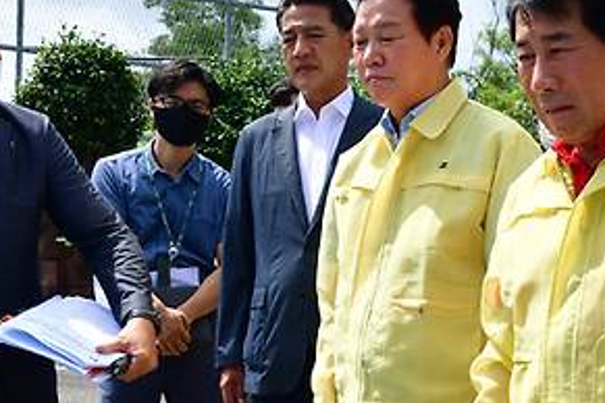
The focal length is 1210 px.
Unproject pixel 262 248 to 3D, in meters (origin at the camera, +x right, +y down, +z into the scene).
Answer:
(-0.12, 0.14, 3.71)

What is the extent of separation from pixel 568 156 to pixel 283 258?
1.42 meters

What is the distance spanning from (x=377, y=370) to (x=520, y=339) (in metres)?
0.62

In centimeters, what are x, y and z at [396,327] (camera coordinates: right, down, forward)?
(23, 30, 290)

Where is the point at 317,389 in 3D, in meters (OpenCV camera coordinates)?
(0.04, 0.50, 3.23)

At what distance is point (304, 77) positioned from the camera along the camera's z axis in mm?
3739

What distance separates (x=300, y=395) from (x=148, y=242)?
1437 millimetres

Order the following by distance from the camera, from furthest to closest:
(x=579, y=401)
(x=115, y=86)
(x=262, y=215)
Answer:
(x=115, y=86) > (x=262, y=215) > (x=579, y=401)

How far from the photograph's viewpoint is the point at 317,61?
372 centimetres

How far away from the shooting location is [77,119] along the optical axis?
11128 millimetres

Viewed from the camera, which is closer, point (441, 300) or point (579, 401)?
point (579, 401)

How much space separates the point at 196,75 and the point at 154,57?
765 centimetres

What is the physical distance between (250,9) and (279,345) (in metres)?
9.70

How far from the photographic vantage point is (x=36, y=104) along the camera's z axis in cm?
1111

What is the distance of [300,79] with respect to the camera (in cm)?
375

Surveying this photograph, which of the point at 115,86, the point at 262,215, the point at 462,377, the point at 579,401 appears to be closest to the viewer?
the point at 579,401

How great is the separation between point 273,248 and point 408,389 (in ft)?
3.01

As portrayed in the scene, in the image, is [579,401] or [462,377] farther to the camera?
[462,377]

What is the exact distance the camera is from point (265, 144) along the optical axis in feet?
12.5

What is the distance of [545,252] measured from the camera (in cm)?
232

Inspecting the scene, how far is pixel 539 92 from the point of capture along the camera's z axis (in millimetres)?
2258

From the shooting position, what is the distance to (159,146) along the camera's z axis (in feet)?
15.9

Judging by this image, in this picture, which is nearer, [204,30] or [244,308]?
[244,308]
